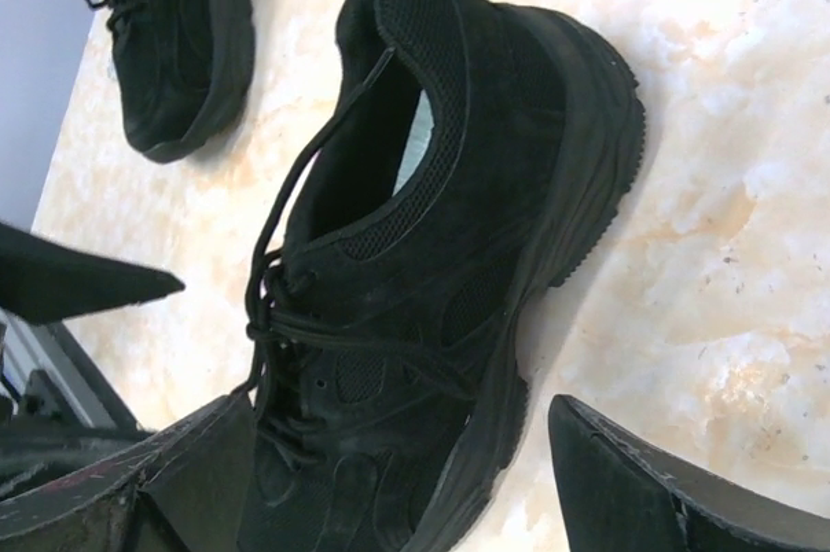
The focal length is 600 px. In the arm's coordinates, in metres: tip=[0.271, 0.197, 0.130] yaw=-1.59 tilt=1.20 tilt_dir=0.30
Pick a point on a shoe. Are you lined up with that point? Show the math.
Shoe: pixel (401, 276)
Spot straight below the gripper: (583, 426)
Error right in the picture ~ -0.022 m
Error up in the picture ~ 0.046 m
Picture right, in the arm's axes = (cos(yaw), sin(yaw)) = (cos(-1.59), sin(-1.59)) = (-0.019, -1.000)
Picture up, in the arm's axes = (-sin(yaw), cos(yaw)) = (1.000, -0.019)
Move = error right * picture right + error up * picture up = -0.022 * (-0.019, -1.000) + 0.046 * (1.000, -0.019) = (0.046, 0.021) m
Goal = tip + move = (0.271, 0.197) + (0.046, 0.021) = (0.317, 0.218) m
Length of the move = sqrt(0.046**2 + 0.021**2) = 0.051 m
Lined up (within 0.02 m)? 0.051 >= 0.02, so no
